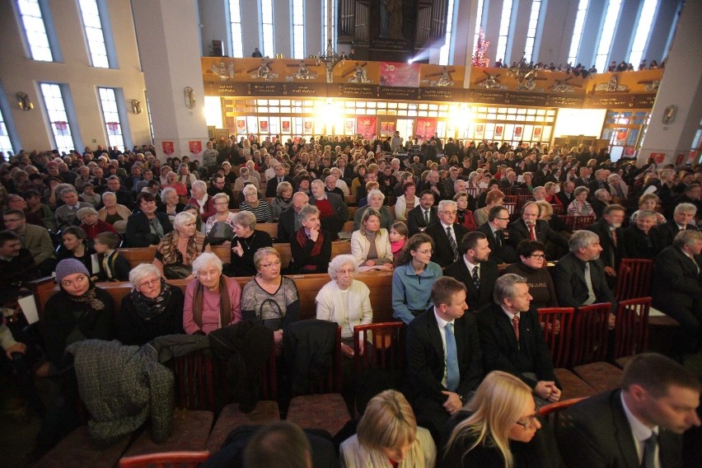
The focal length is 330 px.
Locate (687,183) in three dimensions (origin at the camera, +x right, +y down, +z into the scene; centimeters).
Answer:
(705, -106, 701)

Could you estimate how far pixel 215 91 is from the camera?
1612 centimetres

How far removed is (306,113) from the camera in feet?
59.5

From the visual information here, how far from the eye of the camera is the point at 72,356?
214 cm

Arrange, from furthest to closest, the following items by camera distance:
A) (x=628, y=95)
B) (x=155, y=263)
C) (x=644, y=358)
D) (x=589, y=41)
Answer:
1. (x=589, y=41)
2. (x=628, y=95)
3. (x=155, y=263)
4. (x=644, y=358)

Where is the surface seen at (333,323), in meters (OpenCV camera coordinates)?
(-0.13, 0.67, 2.50)

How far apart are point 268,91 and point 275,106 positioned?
5.11 ft

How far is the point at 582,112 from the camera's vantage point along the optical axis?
62.0 feet

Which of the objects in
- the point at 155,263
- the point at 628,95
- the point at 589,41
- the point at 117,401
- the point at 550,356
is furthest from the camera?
the point at 589,41

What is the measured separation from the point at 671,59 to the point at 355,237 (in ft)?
50.3

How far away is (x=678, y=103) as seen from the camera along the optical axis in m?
12.1

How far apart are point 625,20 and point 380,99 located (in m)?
16.8

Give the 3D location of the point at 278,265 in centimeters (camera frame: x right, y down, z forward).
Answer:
(-64, 28, 296)

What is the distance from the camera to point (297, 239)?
4.15 m

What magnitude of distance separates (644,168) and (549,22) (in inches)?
643

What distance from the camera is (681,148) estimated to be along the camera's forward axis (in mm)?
12234

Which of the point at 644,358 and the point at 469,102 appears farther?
the point at 469,102

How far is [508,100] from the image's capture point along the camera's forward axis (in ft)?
58.3

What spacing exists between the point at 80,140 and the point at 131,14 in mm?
7164

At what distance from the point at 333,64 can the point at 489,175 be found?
11.0 metres

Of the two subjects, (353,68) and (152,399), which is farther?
(353,68)

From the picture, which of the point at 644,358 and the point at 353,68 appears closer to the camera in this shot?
the point at 644,358

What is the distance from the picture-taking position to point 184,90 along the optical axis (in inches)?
451
